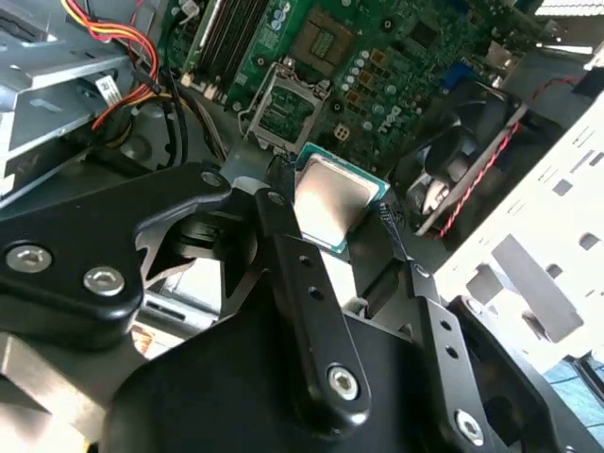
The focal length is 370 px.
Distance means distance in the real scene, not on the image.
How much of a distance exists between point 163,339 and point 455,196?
0.214 metres

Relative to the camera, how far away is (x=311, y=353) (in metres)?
0.065

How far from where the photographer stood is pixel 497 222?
204 millimetres

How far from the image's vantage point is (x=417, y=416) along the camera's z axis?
2.88 inches

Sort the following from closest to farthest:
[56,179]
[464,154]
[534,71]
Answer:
1. [464,154]
2. [534,71]
3. [56,179]

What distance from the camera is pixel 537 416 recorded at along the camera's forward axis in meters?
0.088

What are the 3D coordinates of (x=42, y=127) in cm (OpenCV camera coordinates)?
(-17.6, -6.6, 25.2)

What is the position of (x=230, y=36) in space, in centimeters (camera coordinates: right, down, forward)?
(-5.7, -15.2, 29.9)

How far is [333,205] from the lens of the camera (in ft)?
0.494

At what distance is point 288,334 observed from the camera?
0.234 ft

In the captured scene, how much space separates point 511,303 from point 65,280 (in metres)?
0.490

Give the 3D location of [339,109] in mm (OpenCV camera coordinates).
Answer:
(34, -102, 331)

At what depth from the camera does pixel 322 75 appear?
0.316 metres

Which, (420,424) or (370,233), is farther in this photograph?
(370,233)

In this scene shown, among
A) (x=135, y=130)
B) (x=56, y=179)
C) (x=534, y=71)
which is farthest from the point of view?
(x=135, y=130)

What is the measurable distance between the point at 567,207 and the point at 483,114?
22.4 cm

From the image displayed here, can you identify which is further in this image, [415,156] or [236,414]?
[415,156]

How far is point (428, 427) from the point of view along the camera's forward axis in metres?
0.069

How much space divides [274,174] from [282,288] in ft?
0.214

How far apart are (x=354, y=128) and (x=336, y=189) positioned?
208mm

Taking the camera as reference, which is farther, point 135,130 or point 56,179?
point 135,130

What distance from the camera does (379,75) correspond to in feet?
1.032

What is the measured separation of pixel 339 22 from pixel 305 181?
0.688ft
